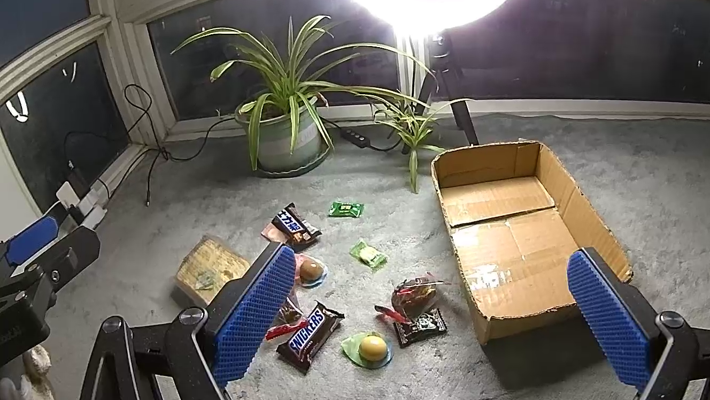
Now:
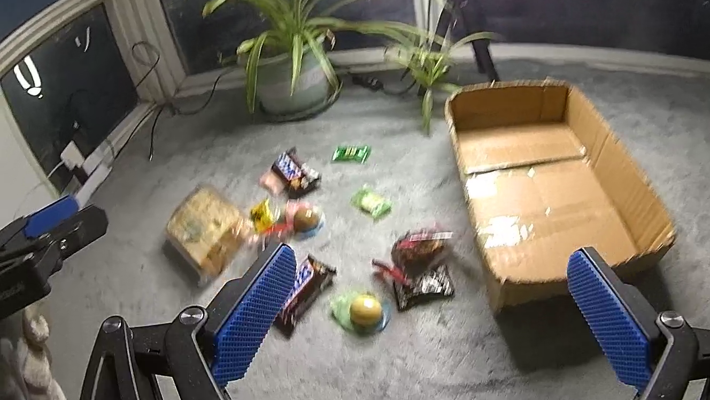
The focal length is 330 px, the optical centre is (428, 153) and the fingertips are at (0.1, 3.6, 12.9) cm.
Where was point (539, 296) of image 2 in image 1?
[519, 329]
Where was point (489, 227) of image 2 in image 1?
[473, 273]
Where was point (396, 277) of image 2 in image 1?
[397, 319]
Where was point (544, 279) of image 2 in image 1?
[522, 315]
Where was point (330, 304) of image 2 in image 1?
[340, 344]
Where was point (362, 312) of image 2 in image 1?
[370, 348]
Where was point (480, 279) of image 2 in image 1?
[468, 318]
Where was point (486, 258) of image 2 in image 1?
[472, 300]
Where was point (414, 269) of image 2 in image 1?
[412, 311]
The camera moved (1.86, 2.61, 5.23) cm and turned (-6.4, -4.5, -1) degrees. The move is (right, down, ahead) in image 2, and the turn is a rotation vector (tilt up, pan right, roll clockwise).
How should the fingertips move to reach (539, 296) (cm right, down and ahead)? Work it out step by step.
Match in image 1: (519, 329)
Lens distortion: too large to triangulate
Depth ≈ 22.5 cm
Right of the camera ≈ 8.5 cm
Down from the camera ≈ 10.9 cm
From the fingertips = (right, down, depth) - fingertips = (8.5, 10.9, 22.5) - (0.1, 3.6, 12.9) = (8.4, 7.3, 9.6) cm
Would closing now pinch that exact spot? no
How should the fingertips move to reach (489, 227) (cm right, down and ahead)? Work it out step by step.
Match in image 1: (473, 273)
Lens distortion: small
Without the rotation = (473, 273) rotated by (6.4, 4.5, 1) degrees = (496, 235)
Shift in y = 235 - 227 = 8 px, too small to triangulate
Depth ≈ 31.8 cm
Right of the camera ≈ 6.0 cm
Down from the camera ≈ 7.3 cm
From the fingertips = (right, down, depth) - fingertips = (6.0, 7.3, 31.8) - (0.1, 3.6, 12.9) = (5.9, 3.7, 18.9) cm
Would closing now pinch that exact spot? no
